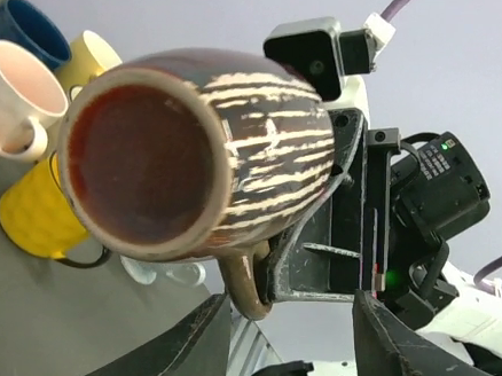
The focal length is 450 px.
Input: If the yellow mug near (x=37, y=220) stays put and the handle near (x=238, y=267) is nudged sideways toward it, is the handle nudged right or left?
1: right 2: left
Output: 2
Input: Suppose a cable pulls the yellow mug near (x=37, y=220) and the handle toward the lens at the same speed. Does the handle arrive first?
1: no 2: yes
Output: 2
Input: If the handle is going to bump into the yellow mug near (x=37, y=220) by moving sideways, it has to move which way in the picture, left or right?
1: left 2: right
Output: 1
Input: Sorting objects by depth in ascending order, with depth measured from the camera, which comes first, the handle or the brown mug near (x=197, y=151)?
1: the handle 2: the brown mug
Output: 2
